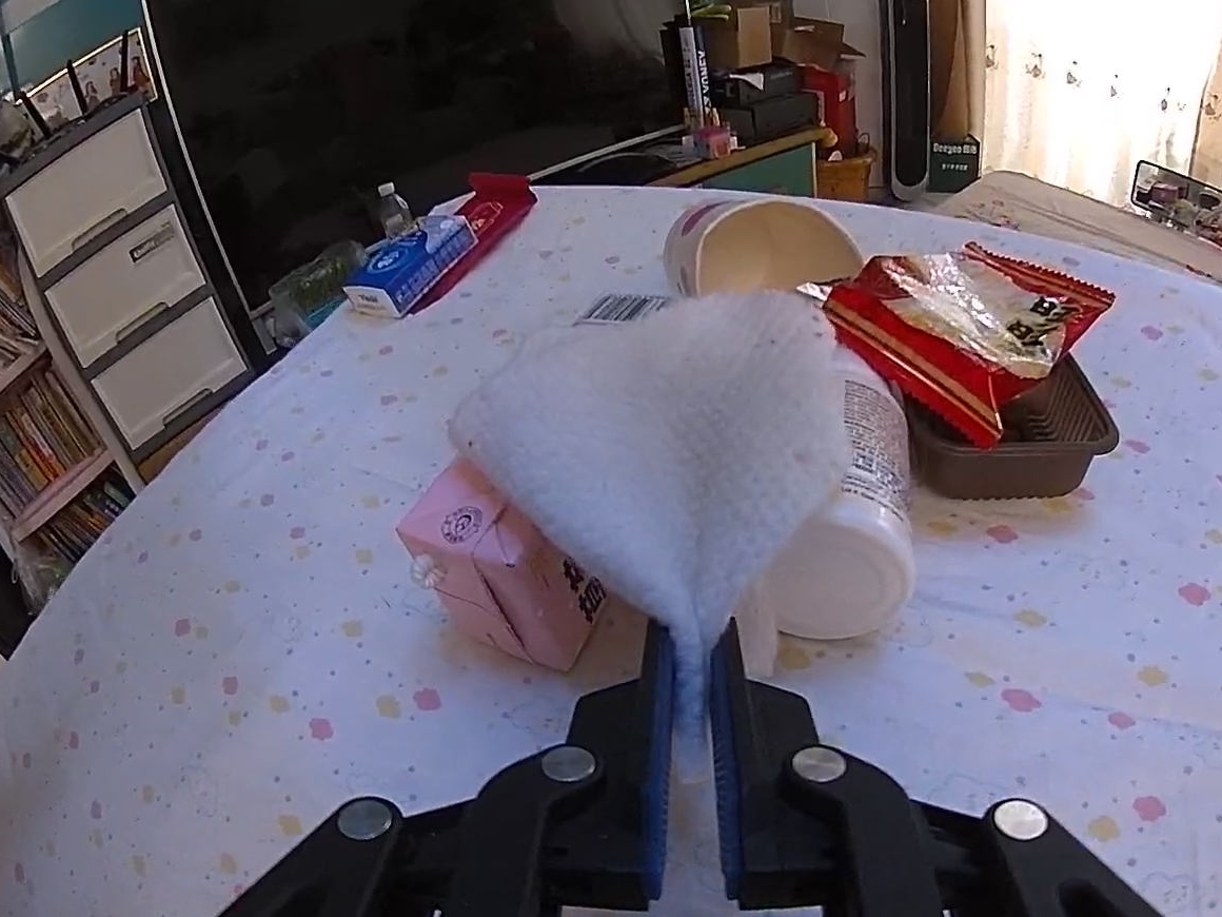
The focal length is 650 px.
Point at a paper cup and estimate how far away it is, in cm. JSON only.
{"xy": [761, 241], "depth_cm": 21.1}
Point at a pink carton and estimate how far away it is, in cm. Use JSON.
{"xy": [493, 564], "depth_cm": 14.2}
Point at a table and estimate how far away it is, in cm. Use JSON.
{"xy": [1166, 632], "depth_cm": 15.0}
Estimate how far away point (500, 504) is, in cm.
15.1
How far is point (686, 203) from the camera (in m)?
0.368
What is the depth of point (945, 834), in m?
0.070
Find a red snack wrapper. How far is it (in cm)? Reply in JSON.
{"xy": [966, 322], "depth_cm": 19.0}
